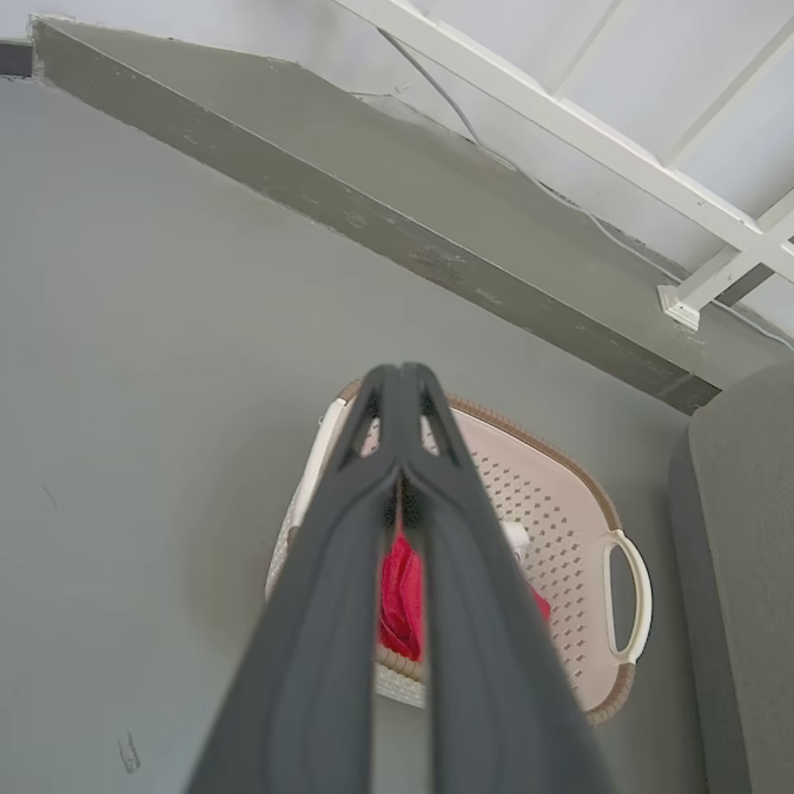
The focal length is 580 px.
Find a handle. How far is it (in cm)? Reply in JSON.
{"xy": [629, 654], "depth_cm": 42.1}
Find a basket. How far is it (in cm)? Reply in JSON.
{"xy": [546, 491], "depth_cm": 55.2}
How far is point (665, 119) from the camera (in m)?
0.976
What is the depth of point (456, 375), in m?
0.741
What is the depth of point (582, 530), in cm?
52.7
